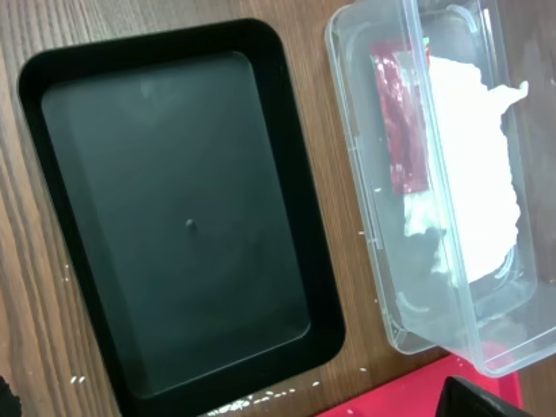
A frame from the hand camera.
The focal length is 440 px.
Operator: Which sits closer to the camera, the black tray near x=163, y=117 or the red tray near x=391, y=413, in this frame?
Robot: black tray
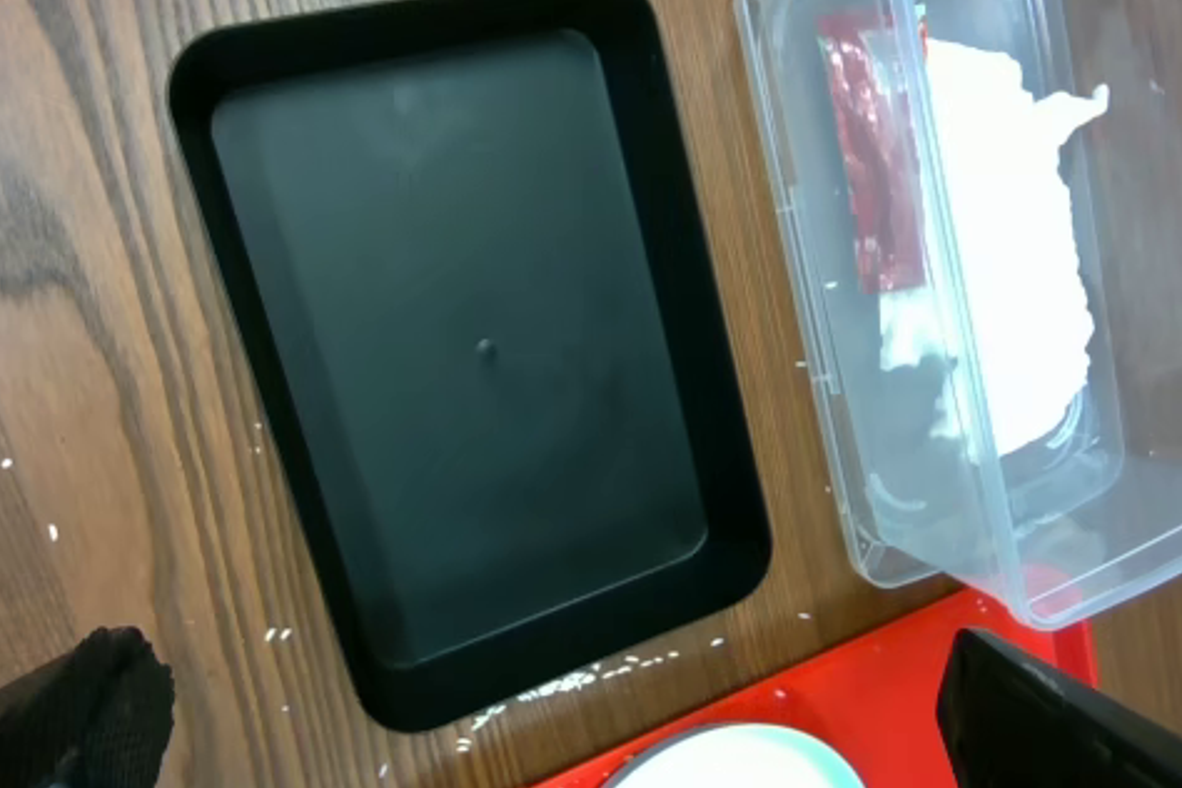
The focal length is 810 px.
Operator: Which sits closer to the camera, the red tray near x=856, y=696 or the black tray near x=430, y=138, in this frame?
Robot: black tray
